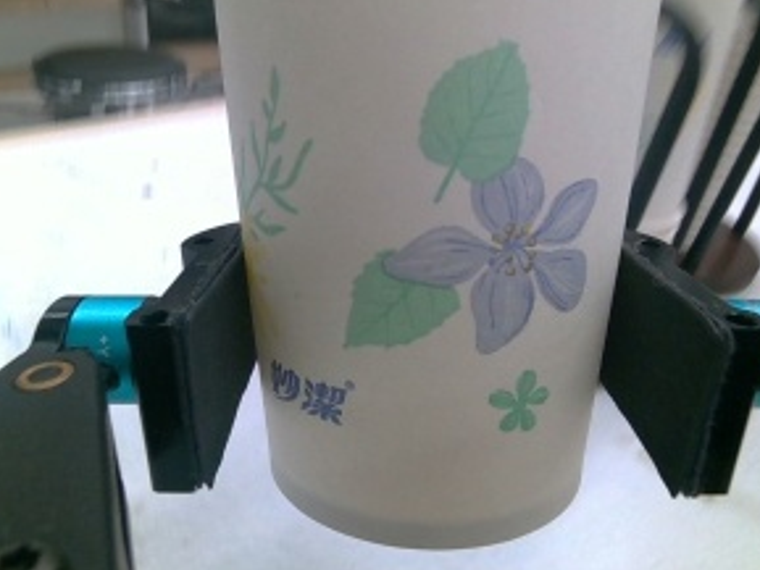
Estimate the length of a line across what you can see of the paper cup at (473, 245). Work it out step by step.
True size: about 5.6 cm
Opposite edges: (245, 245), (619, 245)
Apparent size = 619 - 245 = 374 px
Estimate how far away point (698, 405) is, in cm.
7.4
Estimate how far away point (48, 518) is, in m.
0.049
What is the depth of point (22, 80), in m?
1.670
